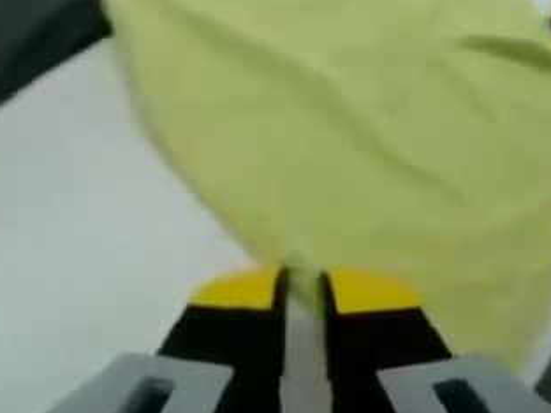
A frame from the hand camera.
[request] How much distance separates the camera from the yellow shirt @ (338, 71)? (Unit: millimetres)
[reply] around 169 mm
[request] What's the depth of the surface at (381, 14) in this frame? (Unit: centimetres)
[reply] around 19.5 cm
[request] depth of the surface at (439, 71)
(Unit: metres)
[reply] around 0.183 m
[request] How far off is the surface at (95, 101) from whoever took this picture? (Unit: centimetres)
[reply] around 14.9 cm
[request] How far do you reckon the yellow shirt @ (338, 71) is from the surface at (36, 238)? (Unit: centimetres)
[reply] around 15.3 cm
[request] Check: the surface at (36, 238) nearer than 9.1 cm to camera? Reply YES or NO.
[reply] NO
